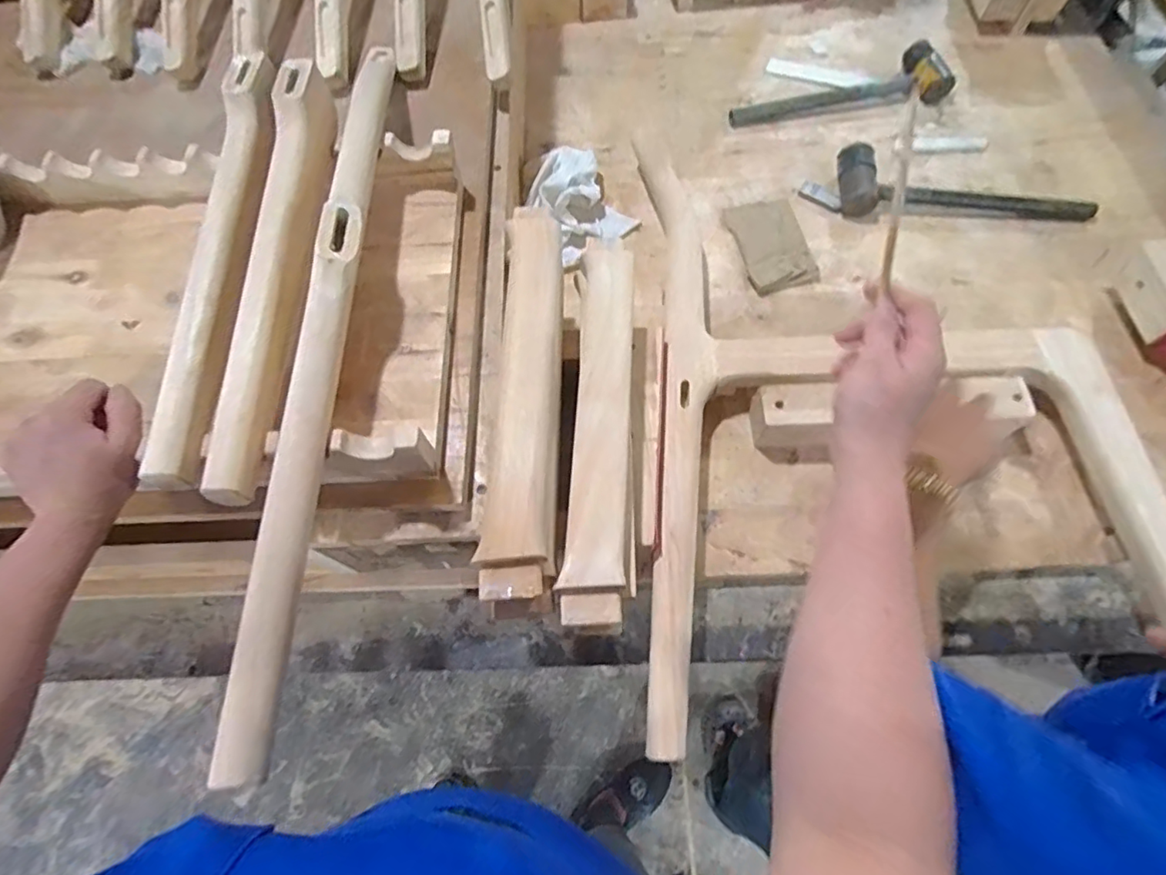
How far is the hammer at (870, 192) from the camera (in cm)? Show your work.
Edges: (840, 200), (1098, 205)
True span across the view ≈ 35.6 cm
Span in the image = √((1098 − 840)² + (205 − 200)²) = 258 px
Focal length ≈ 570 px
Distance from the camera = focal length × true span / span in the image = 570 × 35.6 / 258 = 78.7 cm
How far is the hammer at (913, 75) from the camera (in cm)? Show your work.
Edges: (732, 128), (939, 52)
True span across the view ≈ 33.6 cm
Span in the image = √((939 − 732)² + (128 − 52)²) = 221 px
Distance from the camera = focal length × true span / span in the image = 570 × 33.6 / 221 = 86.7 cm
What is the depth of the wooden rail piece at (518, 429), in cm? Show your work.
Edges: (528, 207), (511, 600)
True span across the view ≈ 36.8 cm
Span in the image = √((528 − 511)² + (600 − 207)²) = 393 px
Distance from the camera = focal length × true span / span in the image = 570 × 36.8 / 393 = 53.4 cm
